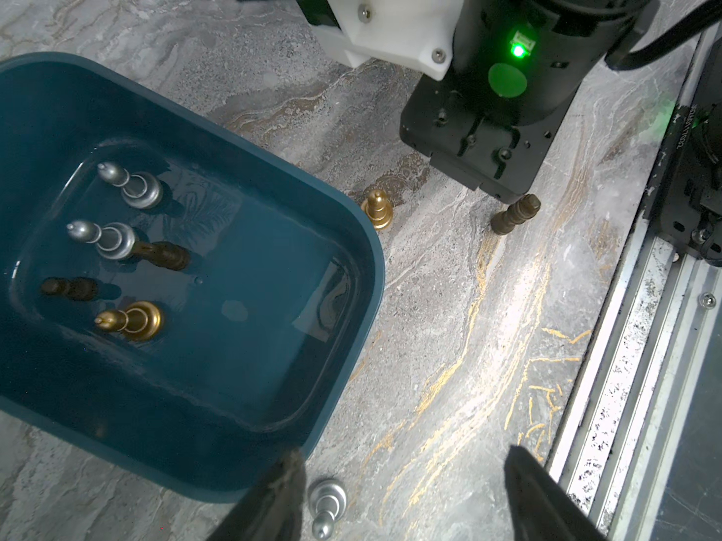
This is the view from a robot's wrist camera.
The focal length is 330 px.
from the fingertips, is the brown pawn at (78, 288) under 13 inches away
Yes.

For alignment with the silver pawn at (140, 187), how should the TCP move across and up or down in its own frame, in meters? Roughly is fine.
0.18 meters left; 0.04 meters up.

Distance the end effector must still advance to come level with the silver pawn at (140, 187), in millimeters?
162 millimeters.

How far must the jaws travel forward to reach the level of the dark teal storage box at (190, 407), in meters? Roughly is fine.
0.10 meters.

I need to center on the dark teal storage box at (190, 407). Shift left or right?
Left.

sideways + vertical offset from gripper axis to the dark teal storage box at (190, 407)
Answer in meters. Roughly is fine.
0.14 meters left; 0.08 meters down.

